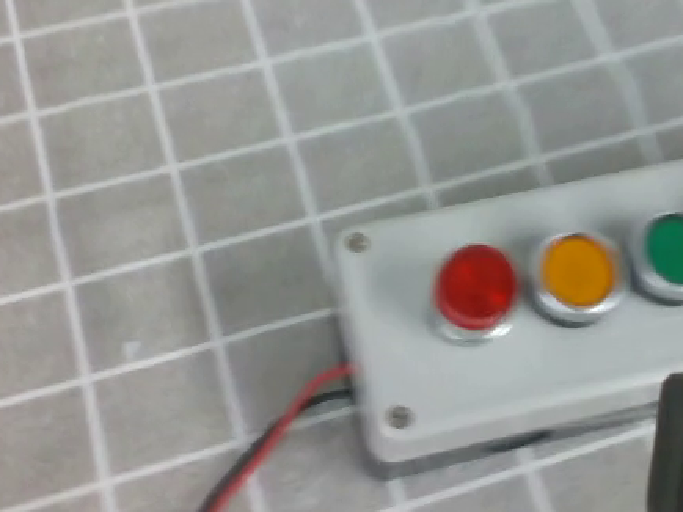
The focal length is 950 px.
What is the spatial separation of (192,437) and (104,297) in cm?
6.4

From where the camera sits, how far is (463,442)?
288mm

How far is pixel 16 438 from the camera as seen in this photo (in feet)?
1.115

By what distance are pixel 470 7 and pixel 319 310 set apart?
15.7 cm

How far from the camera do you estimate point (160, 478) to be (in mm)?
335

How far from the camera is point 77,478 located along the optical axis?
33.5 centimetres

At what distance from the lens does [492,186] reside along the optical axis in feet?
1.256

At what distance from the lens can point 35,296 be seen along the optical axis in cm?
36.2

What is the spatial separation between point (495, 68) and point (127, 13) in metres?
0.160

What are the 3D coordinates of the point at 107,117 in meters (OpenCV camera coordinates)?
(-0.096, -0.057, 0.393)

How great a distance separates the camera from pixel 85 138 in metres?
0.389

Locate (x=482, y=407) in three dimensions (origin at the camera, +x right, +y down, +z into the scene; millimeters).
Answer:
(42, 45, 281)

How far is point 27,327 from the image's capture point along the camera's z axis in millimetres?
356

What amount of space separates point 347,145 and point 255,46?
0.062 metres

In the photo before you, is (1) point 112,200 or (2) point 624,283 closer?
(2) point 624,283

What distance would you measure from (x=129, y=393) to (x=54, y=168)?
0.325 feet

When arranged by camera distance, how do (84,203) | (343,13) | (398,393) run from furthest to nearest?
(343,13), (84,203), (398,393)

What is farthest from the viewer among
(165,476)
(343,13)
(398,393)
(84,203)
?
(343,13)

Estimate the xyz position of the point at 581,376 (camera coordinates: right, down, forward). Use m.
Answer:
(0.072, 0.036, 0.286)

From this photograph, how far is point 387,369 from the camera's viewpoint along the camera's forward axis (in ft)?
0.933

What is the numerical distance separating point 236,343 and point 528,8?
0.197m

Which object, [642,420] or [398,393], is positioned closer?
[398,393]

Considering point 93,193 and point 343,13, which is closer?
point 93,193
